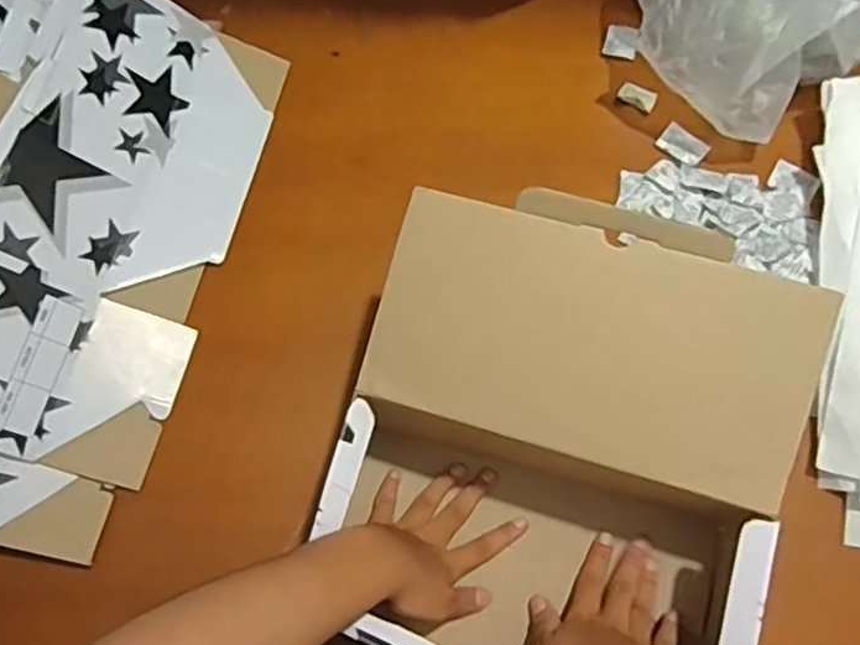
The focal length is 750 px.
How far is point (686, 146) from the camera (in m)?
0.673
